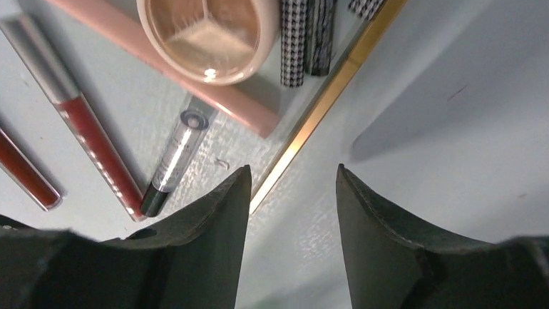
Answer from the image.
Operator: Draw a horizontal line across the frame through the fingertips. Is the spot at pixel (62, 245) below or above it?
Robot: Below.
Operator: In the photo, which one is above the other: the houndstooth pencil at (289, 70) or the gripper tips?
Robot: The houndstooth pencil at (289, 70).
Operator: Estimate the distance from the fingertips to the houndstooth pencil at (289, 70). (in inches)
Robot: 2.0 in.
